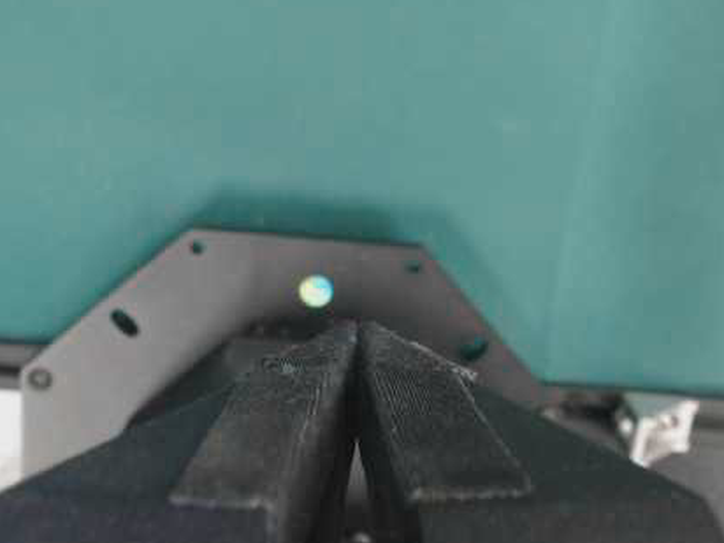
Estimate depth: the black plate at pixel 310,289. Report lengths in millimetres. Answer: 423 millimetres
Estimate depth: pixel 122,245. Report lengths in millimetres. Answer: 427 millimetres
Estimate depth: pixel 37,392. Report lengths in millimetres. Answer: 434 millimetres
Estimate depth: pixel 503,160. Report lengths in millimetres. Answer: 421 millimetres
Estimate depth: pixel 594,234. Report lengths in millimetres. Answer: 431 millimetres
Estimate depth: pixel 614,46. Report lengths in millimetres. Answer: 409 millimetres
